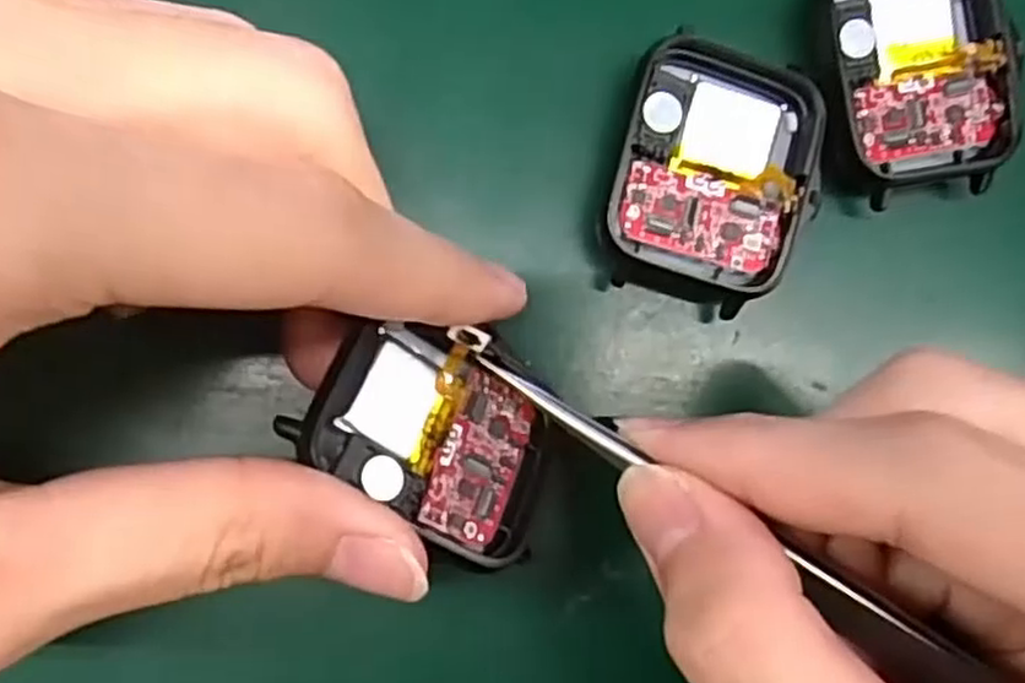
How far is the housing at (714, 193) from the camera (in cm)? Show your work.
Edge pixels: (744, 53), (666, 291)
Actual size ~ 4.7 cm
Size in pixels = sqrt((744 - 666)**2 + (291 - 53)**2) = 250 px
Focal length ~ 850 px
Depth = focal length * actual size / size in pixels = 850 * 4.7 / 250 = 16.0 cm
